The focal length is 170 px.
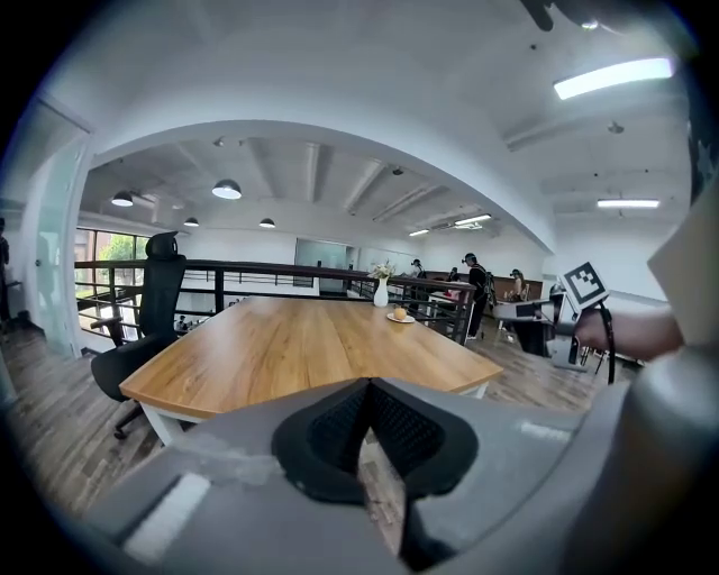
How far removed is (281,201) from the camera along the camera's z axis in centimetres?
527.0

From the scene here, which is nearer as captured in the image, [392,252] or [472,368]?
[472,368]

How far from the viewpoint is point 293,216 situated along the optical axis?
5464 mm

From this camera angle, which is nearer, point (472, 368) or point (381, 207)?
point (472, 368)

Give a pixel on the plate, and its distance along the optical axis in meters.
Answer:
[401,319], 0.873 meters

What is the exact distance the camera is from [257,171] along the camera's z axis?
12.155ft

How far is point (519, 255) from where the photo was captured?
3.639 m

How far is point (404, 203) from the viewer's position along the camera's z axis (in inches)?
183.67

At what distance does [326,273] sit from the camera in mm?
1293

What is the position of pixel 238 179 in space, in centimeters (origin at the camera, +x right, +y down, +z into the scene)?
(-374.8, -337.5, 391.7)

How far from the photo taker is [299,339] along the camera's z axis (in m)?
0.539

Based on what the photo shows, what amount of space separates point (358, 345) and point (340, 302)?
2.148ft

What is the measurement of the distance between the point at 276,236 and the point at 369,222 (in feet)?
11.158

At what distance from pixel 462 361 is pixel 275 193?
6.680m

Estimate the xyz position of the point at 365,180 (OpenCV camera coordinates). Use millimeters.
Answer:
(84, -2992, 4131)

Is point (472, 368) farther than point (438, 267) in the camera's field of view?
No

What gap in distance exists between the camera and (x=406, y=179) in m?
3.755

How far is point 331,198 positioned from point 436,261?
439.1cm
